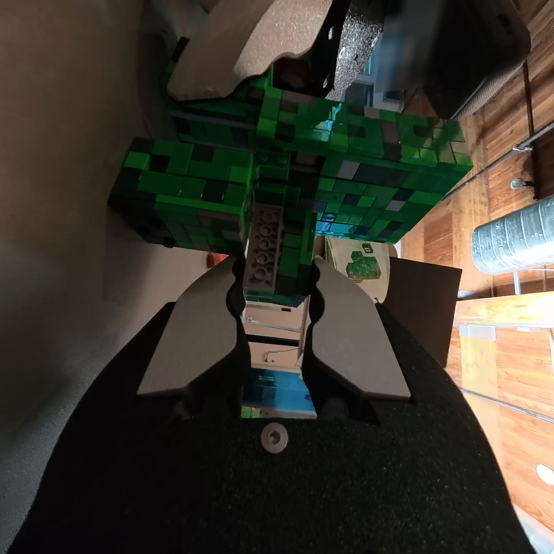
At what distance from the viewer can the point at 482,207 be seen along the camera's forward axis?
2982mm

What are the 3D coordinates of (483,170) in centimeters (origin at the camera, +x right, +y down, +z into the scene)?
(216.2, -111.5, 243.8)

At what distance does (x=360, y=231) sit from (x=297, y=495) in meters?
0.14

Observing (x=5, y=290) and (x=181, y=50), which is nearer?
(x=5, y=290)

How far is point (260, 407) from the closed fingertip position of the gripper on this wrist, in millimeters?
4161

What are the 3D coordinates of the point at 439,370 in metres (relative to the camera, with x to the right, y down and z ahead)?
(0.047, 0.027, 0.068)

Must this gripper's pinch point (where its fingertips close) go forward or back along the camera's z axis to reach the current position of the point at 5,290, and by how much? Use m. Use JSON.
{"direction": "back", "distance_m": 0.087}

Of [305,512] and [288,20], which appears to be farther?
[288,20]

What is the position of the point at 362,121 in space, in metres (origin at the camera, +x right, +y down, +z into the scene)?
(0.039, -0.071, 0.106)

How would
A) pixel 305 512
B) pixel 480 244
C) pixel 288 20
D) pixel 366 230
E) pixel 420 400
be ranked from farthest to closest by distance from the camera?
pixel 480 244 → pixel 366 230 → pixel 288 20 → pixel 420 400 → pixel 305 512

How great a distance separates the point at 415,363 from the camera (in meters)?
0.07

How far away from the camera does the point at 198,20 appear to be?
0.14 m

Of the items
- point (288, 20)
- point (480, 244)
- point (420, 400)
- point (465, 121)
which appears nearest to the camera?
point (420, 400)

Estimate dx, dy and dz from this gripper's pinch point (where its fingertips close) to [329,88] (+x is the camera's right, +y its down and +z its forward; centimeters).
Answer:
(3.6, -12.2, 2.0)

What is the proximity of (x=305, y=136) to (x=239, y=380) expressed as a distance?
0.10 metres

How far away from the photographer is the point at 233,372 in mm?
70

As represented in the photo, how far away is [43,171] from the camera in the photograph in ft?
0.20

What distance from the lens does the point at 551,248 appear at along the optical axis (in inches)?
61.75

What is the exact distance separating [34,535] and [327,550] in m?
0.05

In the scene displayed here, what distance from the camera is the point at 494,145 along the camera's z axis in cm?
302.2

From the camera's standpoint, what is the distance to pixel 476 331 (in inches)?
106.15

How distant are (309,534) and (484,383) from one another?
11.864 ft

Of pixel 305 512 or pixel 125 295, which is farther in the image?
pixel 125 295

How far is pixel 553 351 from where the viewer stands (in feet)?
6.79

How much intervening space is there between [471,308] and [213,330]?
3.10 metres

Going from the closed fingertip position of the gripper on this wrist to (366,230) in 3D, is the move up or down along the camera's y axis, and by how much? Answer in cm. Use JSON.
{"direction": "up", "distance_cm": 2.0}

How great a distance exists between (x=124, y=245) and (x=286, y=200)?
3.18 inches
